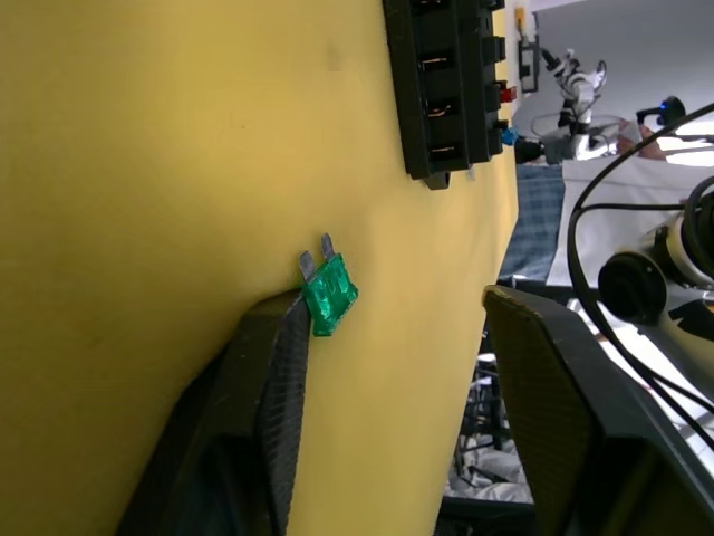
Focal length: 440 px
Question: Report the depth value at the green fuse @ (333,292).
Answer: 10.2 cm.

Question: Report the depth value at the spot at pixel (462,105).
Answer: 15.1 cm.

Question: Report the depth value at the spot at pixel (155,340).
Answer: 6.6 cm.

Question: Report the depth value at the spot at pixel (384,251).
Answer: 14.1 cm.

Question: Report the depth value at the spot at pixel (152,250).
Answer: 6.6 cm.

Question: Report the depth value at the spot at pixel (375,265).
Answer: 13.4 cm.

